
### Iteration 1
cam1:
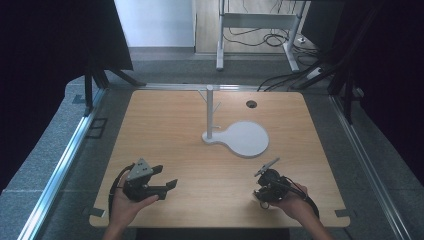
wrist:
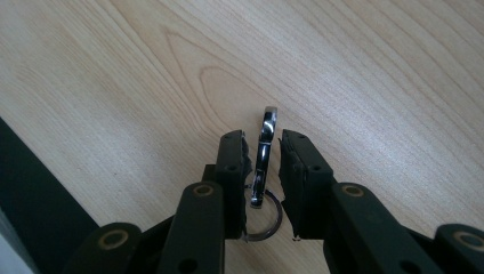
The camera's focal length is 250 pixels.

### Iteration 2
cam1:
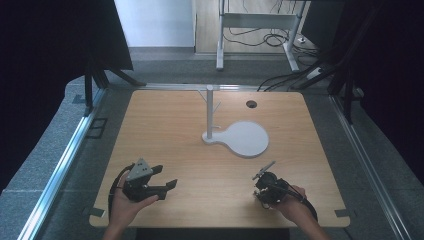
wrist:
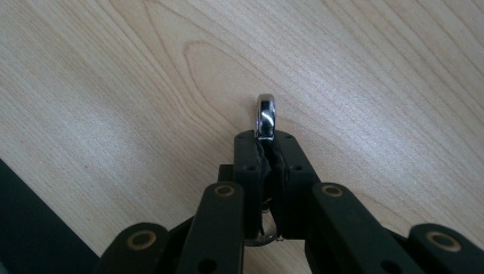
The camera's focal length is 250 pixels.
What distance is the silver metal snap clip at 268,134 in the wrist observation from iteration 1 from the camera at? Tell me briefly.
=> Roughly 9.1 centimetres from the viewpoint.
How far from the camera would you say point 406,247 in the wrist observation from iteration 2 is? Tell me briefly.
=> Depth: 5.7 centimetres.
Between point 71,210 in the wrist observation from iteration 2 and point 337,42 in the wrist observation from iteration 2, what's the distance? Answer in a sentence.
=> I get 14.6 centimetres.
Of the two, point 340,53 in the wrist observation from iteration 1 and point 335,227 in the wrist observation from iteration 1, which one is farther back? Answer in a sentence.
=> That would be point 340,53 in the wrist observation from iteration 1.
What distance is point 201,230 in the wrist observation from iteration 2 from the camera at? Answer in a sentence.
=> The depth is 5.5 centimetres.
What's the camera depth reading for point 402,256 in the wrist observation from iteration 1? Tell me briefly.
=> About 4.7 centimetres from the camera.
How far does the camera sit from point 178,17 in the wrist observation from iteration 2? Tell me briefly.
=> Estimated at 11.2 centimetres.
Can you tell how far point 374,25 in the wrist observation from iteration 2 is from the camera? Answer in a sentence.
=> That's 11.1 centimetres.
